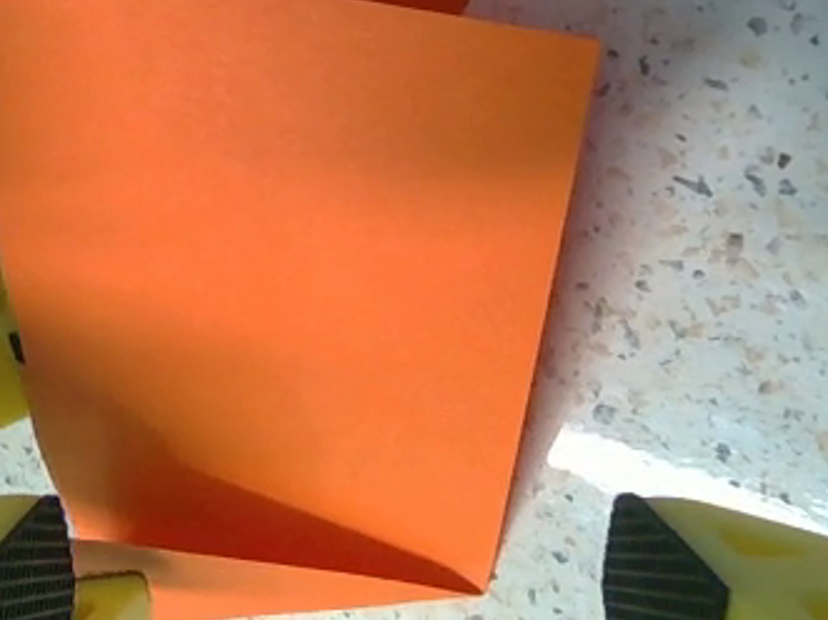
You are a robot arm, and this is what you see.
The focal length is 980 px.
Centering the tool tip on the sheet at pixel x=273, y=248 calls for a sideways translation of 0.4in left.
Along the tool axis, the sheet at pixel x=273, y=248 sits beyond the tool tip by 2.3in.
